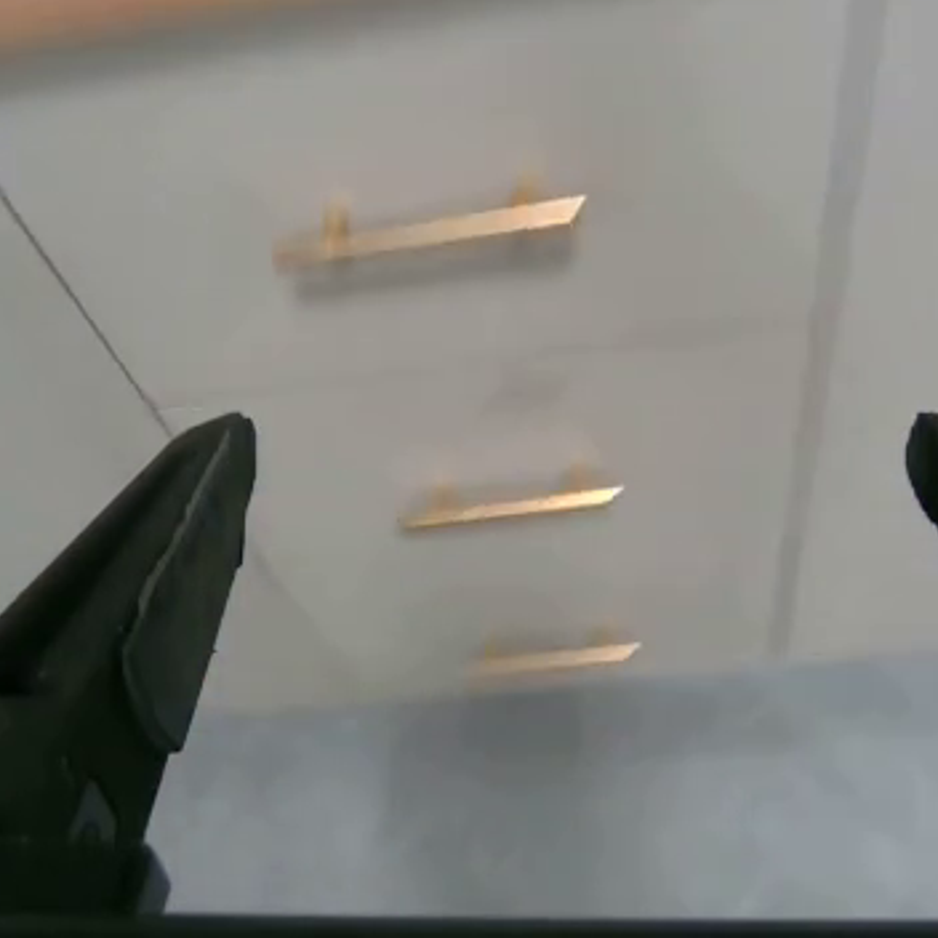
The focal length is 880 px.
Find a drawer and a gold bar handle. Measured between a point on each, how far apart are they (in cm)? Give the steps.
Drawer: at (638, 94), depth ≈ 41.3 cm
Gold bar handle: at (595, 656), depth ≈ 82.4 cm
Offset across the image ≈ 36.0 cm
Depth offset = 82.4 − 41.3 = 41.1 cm
Total distance = √(offset across the image² + depth offset²) = √(36.0² + 41.1²) = 54.6 cm
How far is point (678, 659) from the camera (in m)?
0.85
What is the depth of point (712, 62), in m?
0.40
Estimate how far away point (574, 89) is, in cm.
40.9
